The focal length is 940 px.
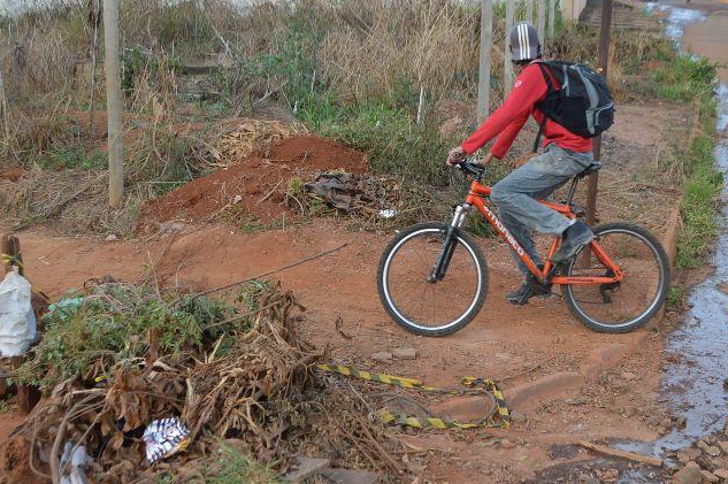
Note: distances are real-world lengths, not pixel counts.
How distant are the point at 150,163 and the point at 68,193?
818 millimetres

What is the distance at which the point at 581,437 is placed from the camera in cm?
467

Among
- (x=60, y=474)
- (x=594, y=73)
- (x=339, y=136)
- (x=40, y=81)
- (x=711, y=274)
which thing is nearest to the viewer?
(x=60, y=474)

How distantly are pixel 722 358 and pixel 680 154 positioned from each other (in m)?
5.43

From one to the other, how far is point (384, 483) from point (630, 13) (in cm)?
3093

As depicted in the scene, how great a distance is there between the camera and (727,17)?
3117 centimetres

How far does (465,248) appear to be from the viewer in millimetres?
5974

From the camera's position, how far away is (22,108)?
35.2 feet

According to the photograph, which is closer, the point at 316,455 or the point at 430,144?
the point at 316,455

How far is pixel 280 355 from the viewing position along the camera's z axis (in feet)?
13.7

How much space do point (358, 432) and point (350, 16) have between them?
37.1ft

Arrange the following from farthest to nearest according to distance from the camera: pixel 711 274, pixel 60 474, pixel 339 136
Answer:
pixel 339 136 → pixel 711 274 → pixel 60 474

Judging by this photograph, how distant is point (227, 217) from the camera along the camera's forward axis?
8.29 meters

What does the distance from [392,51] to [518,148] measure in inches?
86.4

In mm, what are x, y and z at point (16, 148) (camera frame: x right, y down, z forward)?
(-3698, -986, 10265)

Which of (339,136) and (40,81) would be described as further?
(40,81)

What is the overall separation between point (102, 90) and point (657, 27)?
63.5 ft

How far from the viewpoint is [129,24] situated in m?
14.8

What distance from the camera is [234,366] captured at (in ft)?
13.5

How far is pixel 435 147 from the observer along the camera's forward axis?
8619 millimetres

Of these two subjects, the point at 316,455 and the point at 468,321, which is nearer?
the point at 316,455

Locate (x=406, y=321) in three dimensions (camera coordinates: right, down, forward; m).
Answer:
(0.28, 0.52, 6.07)

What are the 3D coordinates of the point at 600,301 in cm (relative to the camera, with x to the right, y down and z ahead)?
(159, 40, 623)
